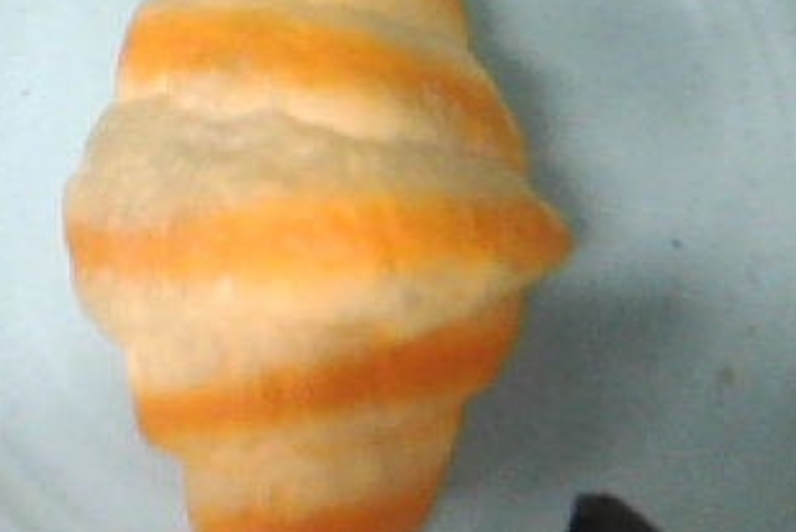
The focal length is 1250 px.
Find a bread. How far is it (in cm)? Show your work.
Pixel: (309, 230)
Edge pixels: (77, 292), (501, 101)
Span in pixels = sqrt((501 - 77)**2 + (292 - 101)**2) = 465 px
True span ~ 7.7 cm
Depth = focal length * true span / span in pixels = 1250 * 7.7 / 465 = 20.7 cm
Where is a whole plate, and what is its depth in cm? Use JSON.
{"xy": [674, 21], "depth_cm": 24.2}
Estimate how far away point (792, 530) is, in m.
0.212
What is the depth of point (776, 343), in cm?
23.2
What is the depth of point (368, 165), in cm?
19.3
